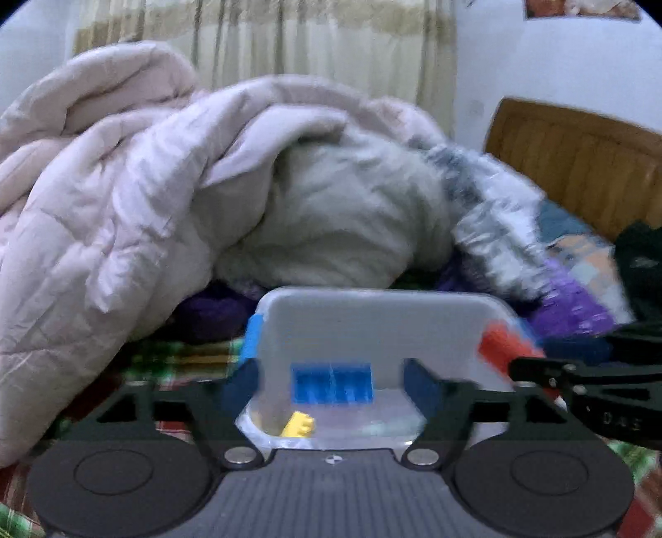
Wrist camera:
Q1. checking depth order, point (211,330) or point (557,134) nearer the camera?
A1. point (211,330)

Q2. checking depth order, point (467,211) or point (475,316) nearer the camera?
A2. point (475,316)

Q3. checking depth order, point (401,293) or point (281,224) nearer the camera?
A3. point (401,293)

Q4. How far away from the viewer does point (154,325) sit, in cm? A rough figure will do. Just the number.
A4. 39

